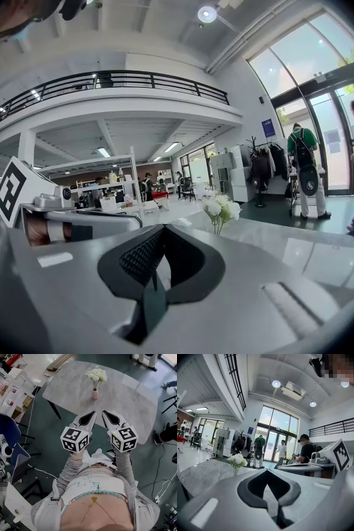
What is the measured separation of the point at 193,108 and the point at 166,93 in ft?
2.216

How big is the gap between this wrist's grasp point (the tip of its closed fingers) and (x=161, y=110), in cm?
208.2

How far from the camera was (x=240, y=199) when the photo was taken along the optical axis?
9.514 ft

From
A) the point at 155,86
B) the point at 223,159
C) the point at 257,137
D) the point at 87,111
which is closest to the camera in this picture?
the point at 87,111

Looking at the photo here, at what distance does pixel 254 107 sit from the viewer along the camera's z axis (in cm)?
239.1

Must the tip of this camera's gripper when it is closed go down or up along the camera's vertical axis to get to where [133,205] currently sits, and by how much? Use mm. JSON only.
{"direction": "down", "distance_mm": 406}

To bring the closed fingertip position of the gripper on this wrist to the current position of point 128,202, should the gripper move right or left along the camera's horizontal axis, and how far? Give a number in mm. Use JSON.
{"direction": "left", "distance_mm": 748}

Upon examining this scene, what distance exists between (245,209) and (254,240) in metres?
2.334

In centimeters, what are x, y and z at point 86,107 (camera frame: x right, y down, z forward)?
(-143.7, -113.7, 114.8)

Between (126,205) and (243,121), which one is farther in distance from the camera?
(243,121)

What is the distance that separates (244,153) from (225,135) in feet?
3.557

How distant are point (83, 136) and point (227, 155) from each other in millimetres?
4278

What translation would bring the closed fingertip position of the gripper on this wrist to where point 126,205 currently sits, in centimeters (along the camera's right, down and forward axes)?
(-80.4, 41.1, 145.5)

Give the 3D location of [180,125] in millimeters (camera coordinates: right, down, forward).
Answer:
(116, -1359, 2607)

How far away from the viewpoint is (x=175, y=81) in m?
2.173

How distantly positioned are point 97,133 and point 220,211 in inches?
126.38

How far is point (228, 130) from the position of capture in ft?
11.239

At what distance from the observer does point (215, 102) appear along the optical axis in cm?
227.7

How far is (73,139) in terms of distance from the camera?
200.8cm

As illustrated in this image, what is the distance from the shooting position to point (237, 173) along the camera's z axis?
2.890 metres

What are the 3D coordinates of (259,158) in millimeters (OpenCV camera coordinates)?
(1868, -401, 2052)

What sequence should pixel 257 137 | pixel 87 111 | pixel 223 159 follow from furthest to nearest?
pixel 223 159 → pixel 257 137 → pixel 87 111

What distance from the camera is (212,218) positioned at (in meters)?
0.367

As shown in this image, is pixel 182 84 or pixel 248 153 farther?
pixel 248 153

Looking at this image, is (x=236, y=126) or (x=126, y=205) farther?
(x=236, y=126)

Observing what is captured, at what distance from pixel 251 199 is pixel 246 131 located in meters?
2.052

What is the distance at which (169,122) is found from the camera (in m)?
2.737
